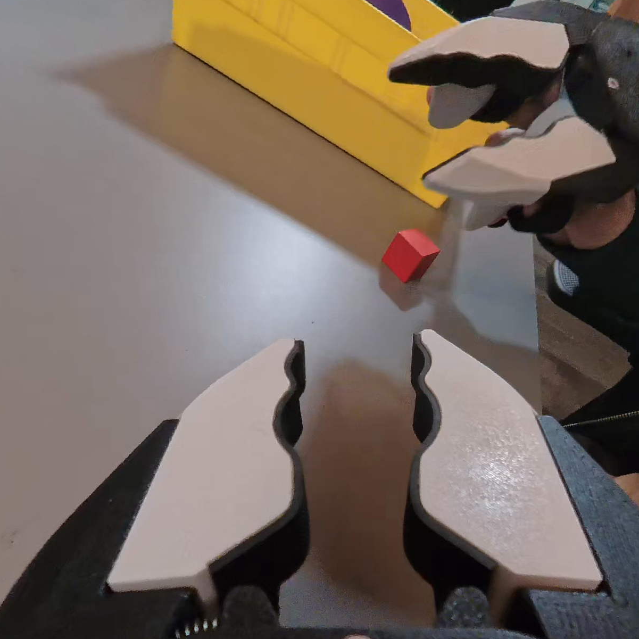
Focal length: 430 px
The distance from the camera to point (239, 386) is 4.1 in.
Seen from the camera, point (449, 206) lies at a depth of 16.9 in.
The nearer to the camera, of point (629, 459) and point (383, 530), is point (383, 530).
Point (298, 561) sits 2.9 in from the camera.
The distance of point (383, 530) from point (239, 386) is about 4.3 in.
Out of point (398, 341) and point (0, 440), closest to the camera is point (0, 440).
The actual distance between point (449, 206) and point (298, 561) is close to 16.1 in.
